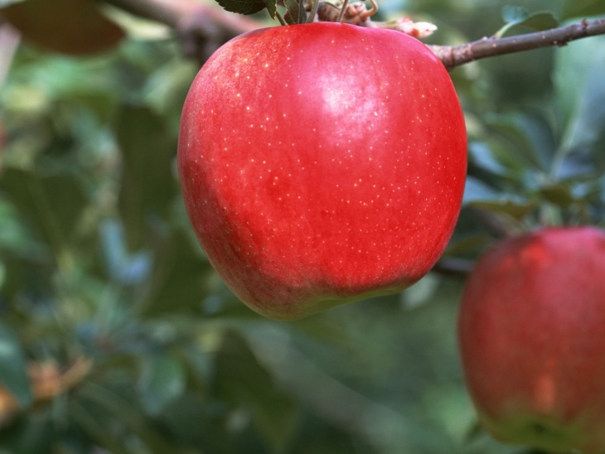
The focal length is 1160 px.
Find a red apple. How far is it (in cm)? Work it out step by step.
Pixel: (322, 164)
Endpoints: (243, 301), (397, 32)
Size in pixels = sqrt((397 - 243)^2 + (301 - 32)^2) = 310 px
True size ≈ 8.5 cm
Depth = focal length * true size / size in pixels = 1160 * 8.5 / 310 = 31.8 cm
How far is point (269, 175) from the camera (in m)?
0.316
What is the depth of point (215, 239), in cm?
32.8
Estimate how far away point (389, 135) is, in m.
0.318
